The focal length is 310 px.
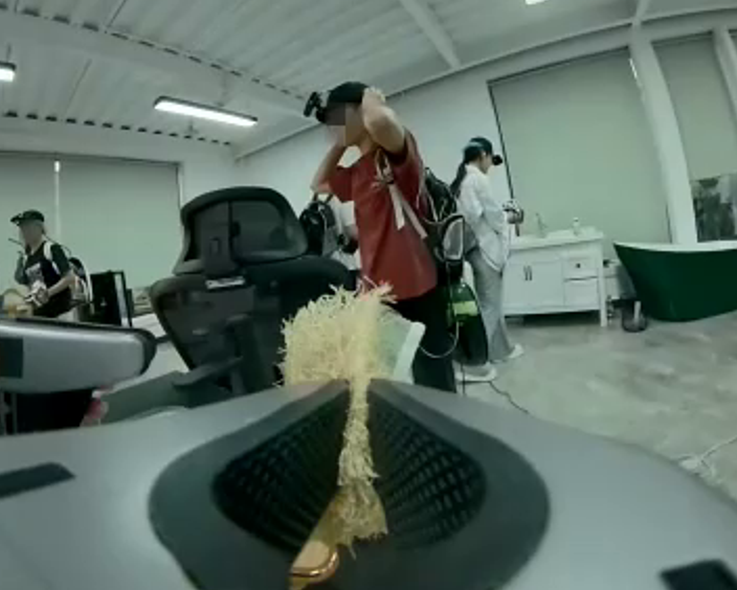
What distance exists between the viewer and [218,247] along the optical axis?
0.630 meters

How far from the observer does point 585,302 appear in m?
2.442

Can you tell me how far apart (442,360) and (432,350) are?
52 millimetres

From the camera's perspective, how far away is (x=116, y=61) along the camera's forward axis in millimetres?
1615

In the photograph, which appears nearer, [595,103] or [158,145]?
[595,103]

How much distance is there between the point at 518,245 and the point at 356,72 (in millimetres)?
2496

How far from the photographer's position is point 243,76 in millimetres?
2590

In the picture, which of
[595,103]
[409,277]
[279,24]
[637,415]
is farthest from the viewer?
[595,103]

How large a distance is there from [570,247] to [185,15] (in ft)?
11.794

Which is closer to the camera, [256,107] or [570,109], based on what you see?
[570,109]

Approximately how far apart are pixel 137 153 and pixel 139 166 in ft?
0.650

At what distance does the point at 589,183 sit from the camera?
8.546ft

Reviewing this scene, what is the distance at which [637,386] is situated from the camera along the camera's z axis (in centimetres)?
150.1

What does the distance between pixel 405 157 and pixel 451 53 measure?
2519mm

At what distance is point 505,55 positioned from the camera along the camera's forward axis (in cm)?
256.6

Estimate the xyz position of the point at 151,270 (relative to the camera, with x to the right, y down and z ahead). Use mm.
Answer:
(-2962, -224, 3841)

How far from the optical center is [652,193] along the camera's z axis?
234.1 cm

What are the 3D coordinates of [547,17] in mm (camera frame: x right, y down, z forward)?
(1761, -2545, 2028)

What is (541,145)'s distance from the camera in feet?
8.941

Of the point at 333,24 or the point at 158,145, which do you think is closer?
the point at 333,24

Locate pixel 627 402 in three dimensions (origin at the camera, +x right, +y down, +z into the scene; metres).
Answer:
(1.336, 0.625, 1.405)

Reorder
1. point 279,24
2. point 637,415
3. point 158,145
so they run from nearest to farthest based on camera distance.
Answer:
1. point 637,415
2. point 279,24
3. point 158,145

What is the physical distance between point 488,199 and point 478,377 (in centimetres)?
116.1
